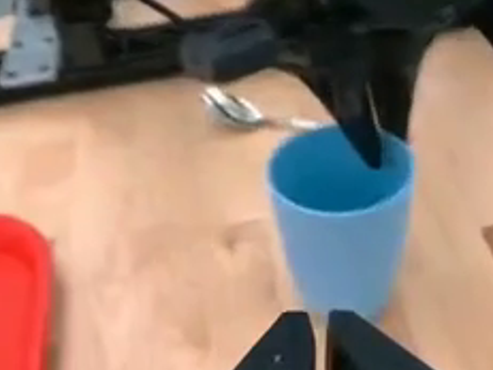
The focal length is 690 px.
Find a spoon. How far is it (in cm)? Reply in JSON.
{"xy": [231, 110], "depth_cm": 56.2}
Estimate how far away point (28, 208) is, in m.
0.52
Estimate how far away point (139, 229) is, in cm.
49.1
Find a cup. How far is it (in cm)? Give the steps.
Location: (363, 214)
Edges: (273, 215), (405, 227)
Apparent span = √((405 - 273)² + (227 - 215)²) = 133 px
True span ≈ 6.8 cm
Depth = focal length · true span / apparent span = 690 · 6.8 / 133 = 35.3 cm
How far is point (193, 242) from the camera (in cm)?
47.5
